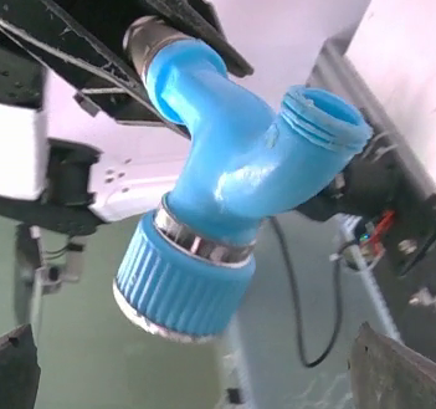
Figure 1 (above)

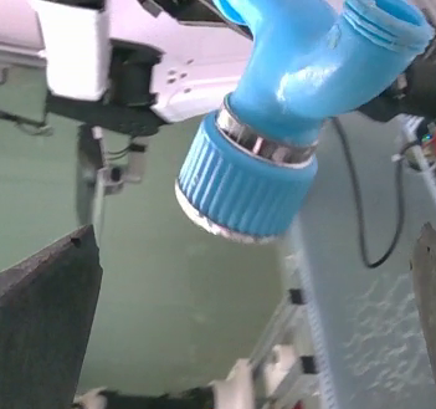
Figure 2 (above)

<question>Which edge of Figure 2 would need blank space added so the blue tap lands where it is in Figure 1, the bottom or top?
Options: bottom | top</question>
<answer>top</answer>
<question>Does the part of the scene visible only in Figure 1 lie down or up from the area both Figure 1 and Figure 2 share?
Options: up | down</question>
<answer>up</answer>
